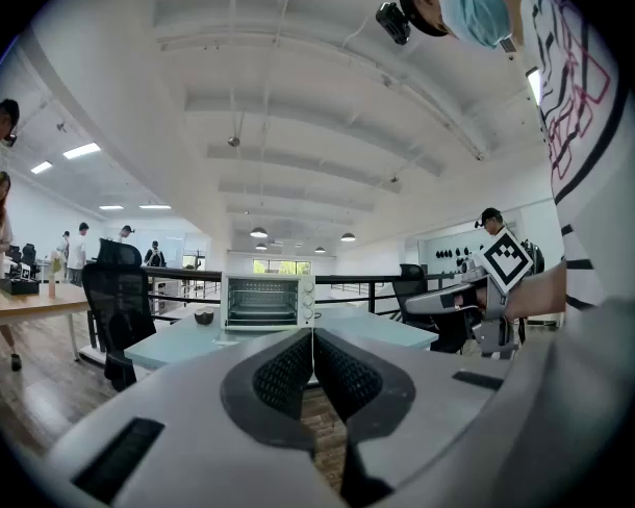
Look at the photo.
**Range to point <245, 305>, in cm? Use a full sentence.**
From where the picture was taken, point <245, 305> is about 84 centimetres away.

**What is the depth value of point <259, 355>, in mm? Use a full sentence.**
The distance between the lens and point <259, 355> is 69 millimetres.

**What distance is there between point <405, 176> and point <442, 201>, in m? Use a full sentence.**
The distance separating point <405, 176> and point <442, 201> is roughly 1.21 metres.

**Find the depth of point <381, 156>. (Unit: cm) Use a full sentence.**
Seen from the camera, point <381, 156> lies at a depth of 319 centimetres.

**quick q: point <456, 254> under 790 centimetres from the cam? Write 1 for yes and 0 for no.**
1

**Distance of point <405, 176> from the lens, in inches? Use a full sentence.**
The camera sees point <405, 176> at a depth of 149 inches.

